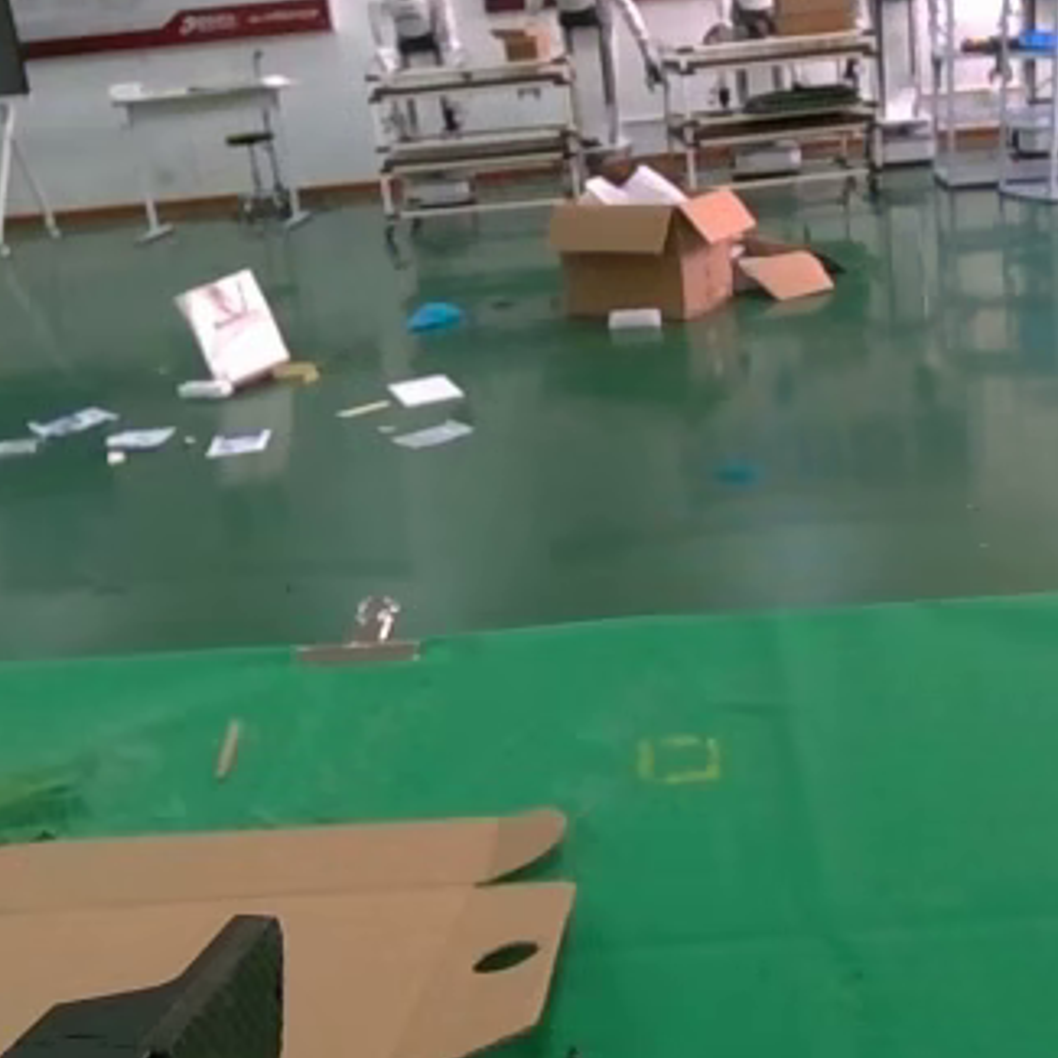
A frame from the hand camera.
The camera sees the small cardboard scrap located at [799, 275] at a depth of 186.4 inches.
